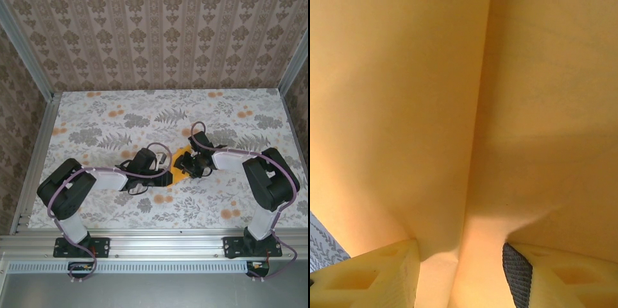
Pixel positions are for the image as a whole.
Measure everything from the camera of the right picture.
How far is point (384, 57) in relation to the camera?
0.268ft

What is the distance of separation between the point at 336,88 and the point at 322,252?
7.13 inches

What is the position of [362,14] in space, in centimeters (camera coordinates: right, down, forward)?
(-3.3, -4.6, 8.1)

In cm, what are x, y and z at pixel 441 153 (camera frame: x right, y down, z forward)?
(-0.8, 0.0, 8.6)

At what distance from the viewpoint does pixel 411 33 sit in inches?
2.90

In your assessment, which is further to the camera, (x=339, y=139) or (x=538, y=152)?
(x=339, y=139)

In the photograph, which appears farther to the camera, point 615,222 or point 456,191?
point 456,191

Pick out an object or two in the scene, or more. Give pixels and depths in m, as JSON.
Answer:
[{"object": "paper", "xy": [450, 96], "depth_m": 0.076}]

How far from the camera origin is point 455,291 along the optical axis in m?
0.123

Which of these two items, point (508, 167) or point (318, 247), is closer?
point (508, 167)

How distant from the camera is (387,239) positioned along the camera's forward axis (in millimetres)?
112

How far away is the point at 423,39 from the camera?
7.3cm

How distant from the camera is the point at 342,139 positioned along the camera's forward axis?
10.9 cm

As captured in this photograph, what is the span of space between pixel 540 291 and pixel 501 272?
3.5cm

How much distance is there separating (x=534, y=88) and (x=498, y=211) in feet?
0.142

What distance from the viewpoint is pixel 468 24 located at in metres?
0.066

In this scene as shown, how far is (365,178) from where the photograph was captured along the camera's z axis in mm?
108
